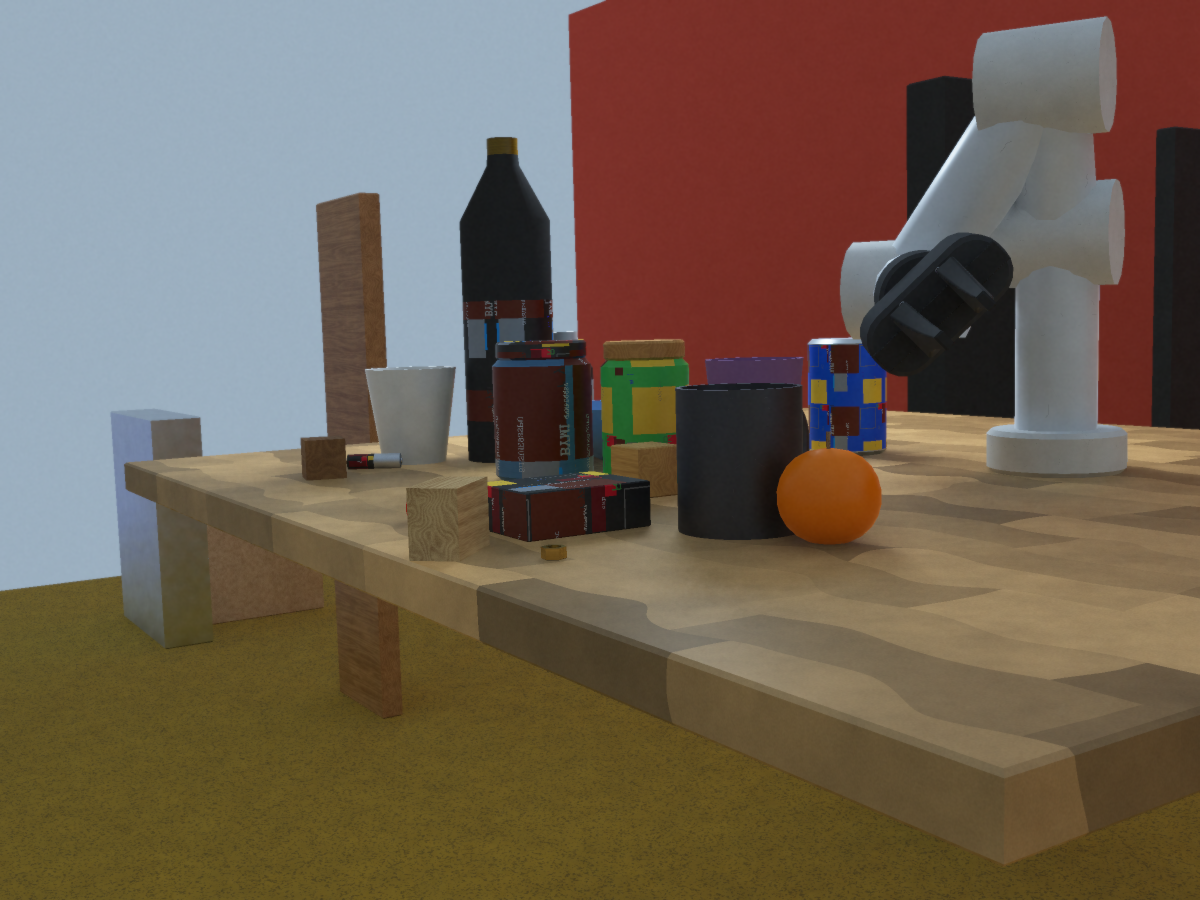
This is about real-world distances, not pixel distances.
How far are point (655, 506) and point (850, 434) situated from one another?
13.57 inches

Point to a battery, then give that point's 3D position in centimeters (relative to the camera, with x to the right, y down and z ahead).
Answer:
[374, 461], at (-21.2, 1.1, 118.8)

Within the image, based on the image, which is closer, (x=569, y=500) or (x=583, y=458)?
(x=569, y=500)

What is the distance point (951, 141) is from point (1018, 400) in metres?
1.376

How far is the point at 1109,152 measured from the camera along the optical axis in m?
3.939

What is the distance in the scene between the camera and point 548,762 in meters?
2.841

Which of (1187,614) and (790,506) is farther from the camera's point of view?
(790,506)

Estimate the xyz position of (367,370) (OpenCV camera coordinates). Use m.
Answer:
(-0.224, -0.077, 1.219)

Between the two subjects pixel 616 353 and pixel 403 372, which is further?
pixel 403 372

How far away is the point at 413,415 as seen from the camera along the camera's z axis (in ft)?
3.961

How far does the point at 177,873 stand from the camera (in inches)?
91.02

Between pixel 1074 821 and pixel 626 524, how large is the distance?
0.446m

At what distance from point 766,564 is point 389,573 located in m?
0.222

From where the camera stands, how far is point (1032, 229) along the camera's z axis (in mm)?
994

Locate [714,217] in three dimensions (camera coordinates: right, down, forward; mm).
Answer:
(498, -1011, 5491)

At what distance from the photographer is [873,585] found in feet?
2.040

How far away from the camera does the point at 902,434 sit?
4.551 feet

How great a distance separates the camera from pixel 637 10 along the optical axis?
228.88 inches
